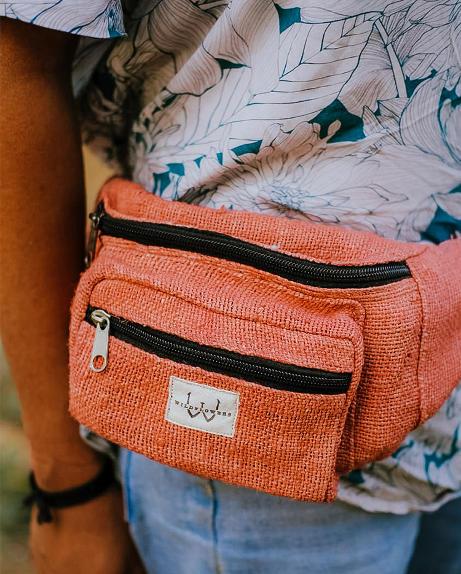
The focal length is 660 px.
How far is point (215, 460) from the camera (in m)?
0.380
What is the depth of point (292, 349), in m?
0.371
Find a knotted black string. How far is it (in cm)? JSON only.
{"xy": [68, 493], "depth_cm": 48.1}
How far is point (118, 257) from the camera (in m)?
0.399
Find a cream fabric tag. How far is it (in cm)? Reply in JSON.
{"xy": [201, 407], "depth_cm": 37.3}
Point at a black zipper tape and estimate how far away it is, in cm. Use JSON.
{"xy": [252, 253], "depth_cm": 38.0}
